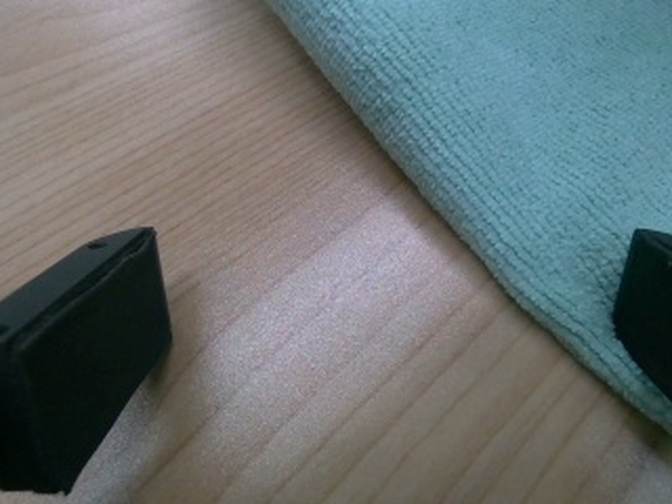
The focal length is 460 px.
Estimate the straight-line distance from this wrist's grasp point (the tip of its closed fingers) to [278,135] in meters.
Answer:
0.044

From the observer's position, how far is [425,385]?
0.091 m

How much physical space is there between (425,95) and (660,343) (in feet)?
0.208

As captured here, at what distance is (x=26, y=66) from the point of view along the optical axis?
0.417 feet

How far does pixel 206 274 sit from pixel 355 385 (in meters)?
0.040

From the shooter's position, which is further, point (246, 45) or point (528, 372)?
point (246, 45)

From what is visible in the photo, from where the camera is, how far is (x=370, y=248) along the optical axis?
4.06 inches

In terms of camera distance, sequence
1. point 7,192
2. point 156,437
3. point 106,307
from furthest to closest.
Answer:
point 7,192
point 156,437
point 106,307

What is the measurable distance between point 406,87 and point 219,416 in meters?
0.076

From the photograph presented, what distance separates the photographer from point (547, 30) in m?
0.112

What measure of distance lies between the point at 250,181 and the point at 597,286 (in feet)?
0.259

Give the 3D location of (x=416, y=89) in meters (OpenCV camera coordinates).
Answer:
(0.017, -0.034, 0.094)

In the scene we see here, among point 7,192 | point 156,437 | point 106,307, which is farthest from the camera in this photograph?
point 7,192

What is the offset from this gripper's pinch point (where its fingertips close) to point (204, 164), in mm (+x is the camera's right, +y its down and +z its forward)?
(-48, -23, 2)

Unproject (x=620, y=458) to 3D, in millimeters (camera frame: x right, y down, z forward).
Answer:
(55, 40, 85)

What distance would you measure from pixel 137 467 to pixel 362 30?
0.097 m

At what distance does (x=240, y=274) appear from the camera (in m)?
0.101

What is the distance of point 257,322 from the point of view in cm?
9.7

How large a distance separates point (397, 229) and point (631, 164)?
5.4cm

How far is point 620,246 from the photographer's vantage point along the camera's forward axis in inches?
3.44

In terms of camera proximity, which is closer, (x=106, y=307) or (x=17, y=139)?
(x=106, y=307)

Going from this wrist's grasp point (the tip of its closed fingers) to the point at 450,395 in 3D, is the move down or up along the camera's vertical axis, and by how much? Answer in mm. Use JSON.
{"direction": "down", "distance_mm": 27}

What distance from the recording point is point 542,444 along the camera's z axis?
0.282 ft

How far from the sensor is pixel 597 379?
8.7cm

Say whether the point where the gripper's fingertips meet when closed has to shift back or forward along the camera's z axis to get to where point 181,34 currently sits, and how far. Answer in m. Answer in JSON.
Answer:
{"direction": "forward", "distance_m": 0.020}

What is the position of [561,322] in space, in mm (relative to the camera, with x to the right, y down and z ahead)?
(43, 13, 84)
